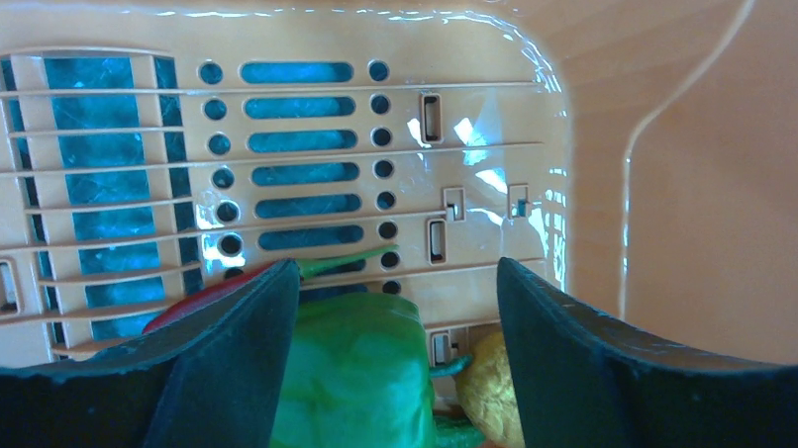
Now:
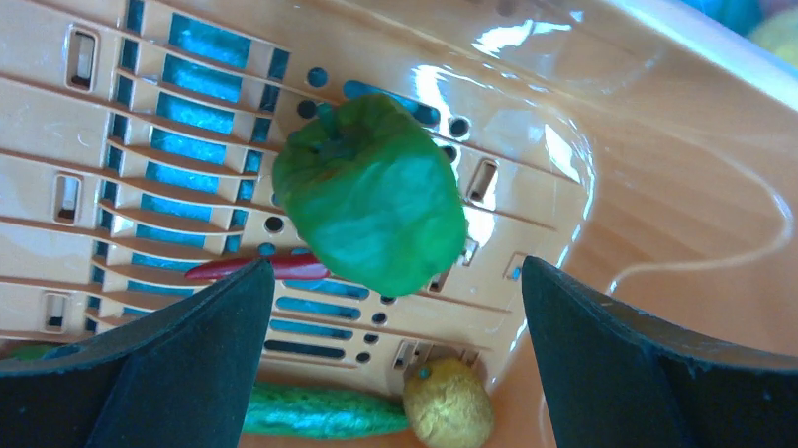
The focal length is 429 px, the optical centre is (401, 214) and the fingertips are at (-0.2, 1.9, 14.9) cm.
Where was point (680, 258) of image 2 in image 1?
[675, 81]
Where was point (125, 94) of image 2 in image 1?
[24, 154]
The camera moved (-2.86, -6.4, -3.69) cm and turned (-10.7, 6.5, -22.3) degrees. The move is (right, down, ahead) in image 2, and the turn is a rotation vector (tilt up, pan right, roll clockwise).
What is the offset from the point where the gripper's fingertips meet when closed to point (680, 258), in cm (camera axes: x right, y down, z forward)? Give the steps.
In image 1: (675, 81)
Lens distortion: small
Without the rotation = (675, 81) rotated by (10.7, -6.5, 22.3) degrees = (667, 109)
Shift in y = 109 − 258 = -149 px
Pixels from centre = 109 − 214 = -105 px
Depth = (focal length × move down − pixels from centre × move ahead) / shift = (429 × (-6.4) − (-105) × (-3.69)) / (-149) = (-2745.6 − 387.45) / (-149) = -3133.05 / (-149) = 21.0 cm
Right of the camera ≈ 13.8 cm
Down from the camera ≈ 2.2 cm
Offset = (right, down, depth) − fingertips = (13.8, 2.2, 21.0) − (-0.2, 1.9, 14.9) = (14.0, 0.3, 6.1) cm
Between the fingers? no
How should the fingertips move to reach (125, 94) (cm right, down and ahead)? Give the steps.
In image 1: (24, 154)
Lens distortion: small
Without the rotation = (24, 154) rotated by (10.7, -6.5, 22.3) degrees = (-29, -124)
Shift in y = -124 − 94 = -218 px
Pixels from centre = -124 − 214 = -338 px
Depth = (focal length × move down − pixels from centre × move ahead) / shift = (429 × (-6.4) − (-338) × (-3.69)) / (-218) = (-2745.6 − 1247.22) / (-218) = -3992.82 / (-218) = 18.3 cm
Right of the camera ≈ -11.9 cm
Down from the camera ≈ -5.2 cm
Offset = (right, down, depth) − fingertips = (-11.9, -5.2, 18.3) − (-0.2, 1.9, 14.9) = (-11.7, -7.1, 3.4) cm
Between the fingers? no
